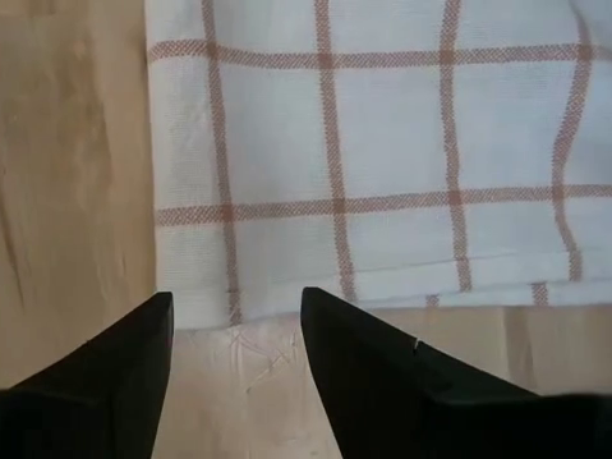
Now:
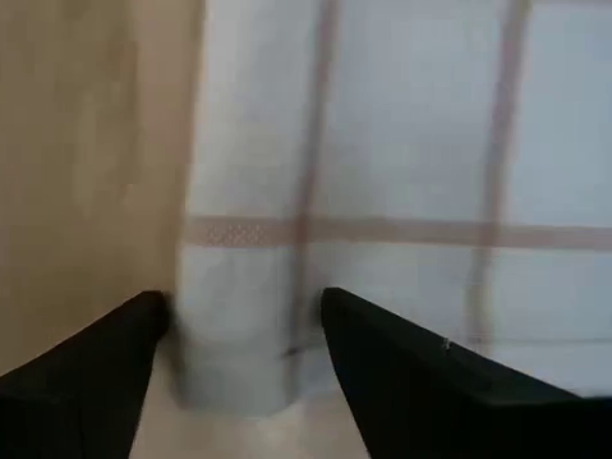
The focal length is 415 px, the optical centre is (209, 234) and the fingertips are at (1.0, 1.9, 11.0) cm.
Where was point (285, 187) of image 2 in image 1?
[211, 188]
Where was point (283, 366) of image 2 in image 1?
[225, 299]
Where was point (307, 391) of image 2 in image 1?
[243, 312]
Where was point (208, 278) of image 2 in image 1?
[172, 246]
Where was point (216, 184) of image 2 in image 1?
[169, 190]
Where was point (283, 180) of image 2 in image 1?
[208, 185]
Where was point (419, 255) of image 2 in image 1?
[301, 222]
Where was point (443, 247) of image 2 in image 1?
[315, 216]
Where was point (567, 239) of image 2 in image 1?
[389, 203]
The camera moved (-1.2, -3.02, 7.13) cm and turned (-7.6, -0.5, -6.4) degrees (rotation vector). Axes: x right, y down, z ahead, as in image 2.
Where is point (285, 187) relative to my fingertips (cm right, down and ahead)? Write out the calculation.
In image 1: (211, 188)
Lens distortion: small
Corrected for the turn = (211, 188) rotated by (7.6, 0.5, 6.4) degrees = (223, 132)
Parallax in x = 223 - 285 = -62 px
Pixels from centre = 223 - 209 = 14 px
Depth = (focal length × move right - pixels from centre × move ahead) / parallax = (415 × (-1.2) - 14 × 7.13) / (-62) = (-498 - 99.82) / (-62) = -597.82 / (-62) = 9.6 cm
Right of the camera = (x - centre x) × depth / focal length = (285 - 209) × 9.6 / 415 = 1.8 cm
Down from the camera = (y - centre y) × depth / focal length = (187 - 234) × 9.6 / 415 = -1.1 cm
Offset = (right, down, depth) - fingertips = (1.8, -1.1, 9.6) - (1.0, 1.9, 11.0) = (0.8, -3.0, -1.4) cm
Between the fingers? no
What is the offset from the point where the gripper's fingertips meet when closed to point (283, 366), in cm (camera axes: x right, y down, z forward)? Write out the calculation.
In image 1: (225, 299)
Lens distortion: small
Corrected for the turn = (225, 299) rotated by (7.6, 0.5, 6.4) degrees = (224, 245)
Parallax in y = 245 - 366 = -121 px
Pixels from centre = 245 - 234 = 11 px
Depth = (focal length × move down - pixels from centre × move ahead) / parallax = (415 × (-3.02) - 11 × 7.13) / (-121) = (-1253.3 - 78.43) / (-121) = -1331.73 / (-121) = 11.0 cm
Right of the camera = (x - centre x) × depth / focal length = (283 - 209) × 11.0 / 415 = 2.0 cm
Down from the camera = (y - centre y) × depth / focal length = (366 - 234) × 11.0 / 415 = 3.5 cm
Offset = (right, down, depth) - fingertips = (2.0, 3.5, 11.0) - (1.0, 1.9, 11.0) = (1.0, 1.6, 0.0) cm
Between the fingers? maybe
